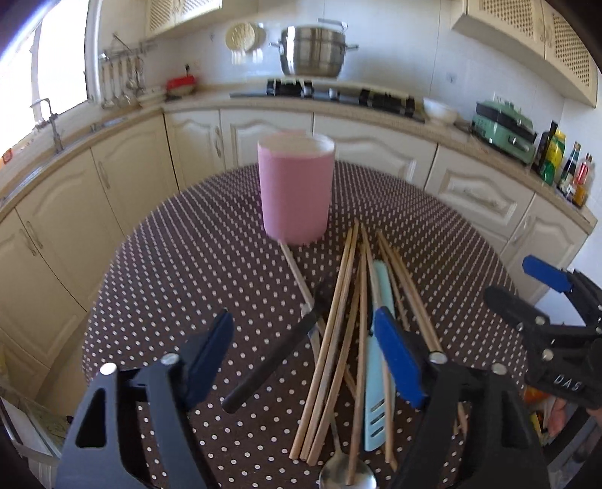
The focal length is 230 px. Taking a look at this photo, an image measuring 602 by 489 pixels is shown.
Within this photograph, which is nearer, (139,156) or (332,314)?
(332,314)

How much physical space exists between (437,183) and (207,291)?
2.320ft

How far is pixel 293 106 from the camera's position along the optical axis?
0.653 m

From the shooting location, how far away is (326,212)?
0.266 m

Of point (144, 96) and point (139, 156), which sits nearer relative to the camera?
point (139, 156)

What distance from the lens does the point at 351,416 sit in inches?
5.61

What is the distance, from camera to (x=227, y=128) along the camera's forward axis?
31.73 inches

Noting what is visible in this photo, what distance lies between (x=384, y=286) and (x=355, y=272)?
0.121 ft

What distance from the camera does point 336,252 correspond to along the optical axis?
0.271 meters

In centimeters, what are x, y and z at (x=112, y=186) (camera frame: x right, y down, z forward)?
(-87.5, -30.0, 76.1)

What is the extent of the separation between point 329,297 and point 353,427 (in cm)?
12.4

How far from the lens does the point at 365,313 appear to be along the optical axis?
0.655 feet

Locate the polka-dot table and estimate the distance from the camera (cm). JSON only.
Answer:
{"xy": [181, 241], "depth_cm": 27.2}

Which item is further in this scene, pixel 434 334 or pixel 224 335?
pixel 434 334

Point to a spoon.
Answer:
(341, 474)

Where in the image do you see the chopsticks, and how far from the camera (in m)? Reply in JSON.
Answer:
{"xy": [341, 301], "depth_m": 0.208}

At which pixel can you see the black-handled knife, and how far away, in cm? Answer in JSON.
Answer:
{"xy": [278, 357], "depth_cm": 16.8}

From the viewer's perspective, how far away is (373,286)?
220 millimetres

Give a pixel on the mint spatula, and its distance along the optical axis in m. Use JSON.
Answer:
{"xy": [378, 376], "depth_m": 0.156}

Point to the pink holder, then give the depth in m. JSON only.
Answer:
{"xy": [295, 187], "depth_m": 0.218}

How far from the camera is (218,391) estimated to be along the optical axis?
153mm

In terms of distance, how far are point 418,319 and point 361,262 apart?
0.286 feet

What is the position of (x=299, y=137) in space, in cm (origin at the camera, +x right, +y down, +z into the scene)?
(-0.4, -12.7, 23.7)
